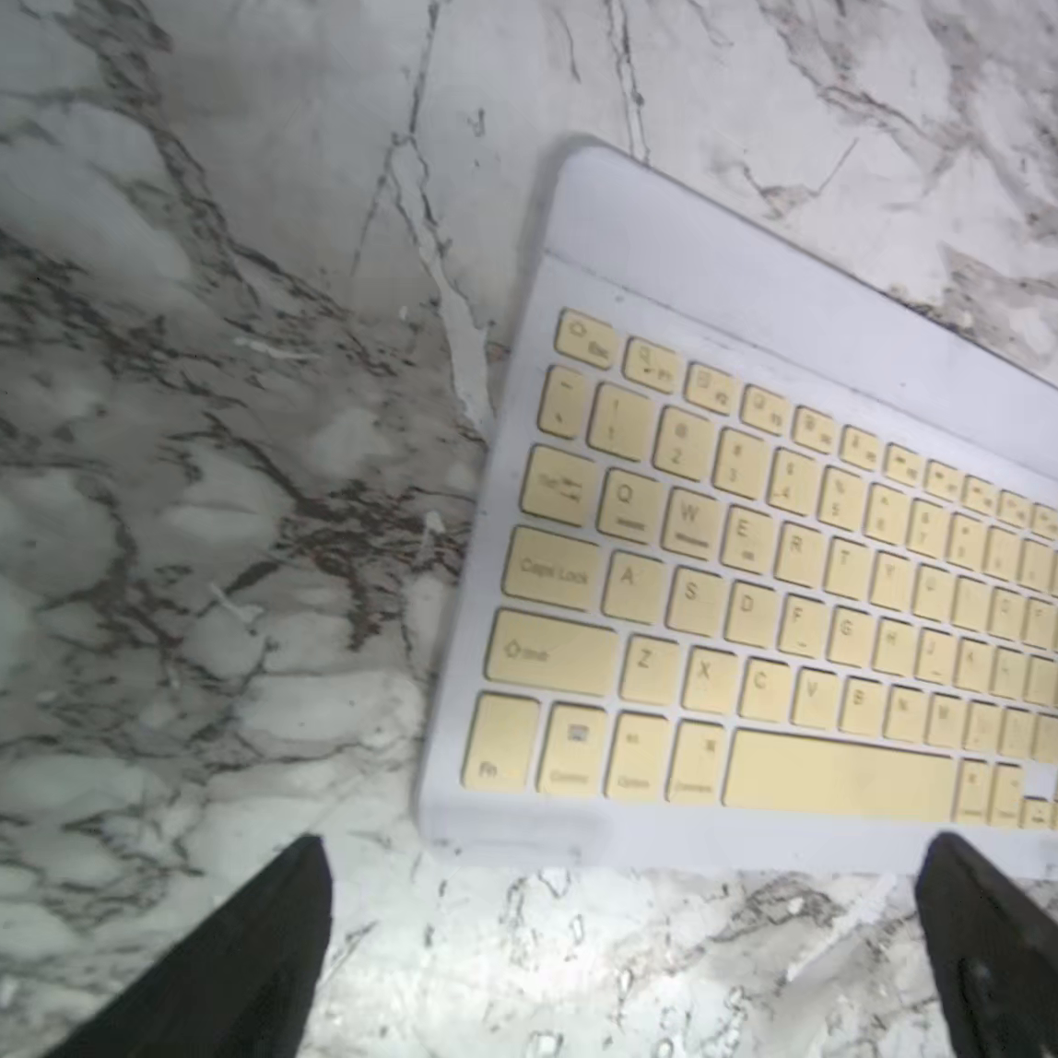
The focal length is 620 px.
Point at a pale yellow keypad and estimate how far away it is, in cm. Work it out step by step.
Pixel: (569, 387)
Opposite edges: (558, 436), (571, 370)
Apparent size = sqrt((571 - 558)**2 + (436 - 370)**2) = 67 px
True size ~ 1.4 cm
Distance = focal length * true size / apparent size = 620 * 1.4 / 67 = 13.0 cm
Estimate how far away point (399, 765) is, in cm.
12.6
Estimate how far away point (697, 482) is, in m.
0.15
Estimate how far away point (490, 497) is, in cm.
13.3
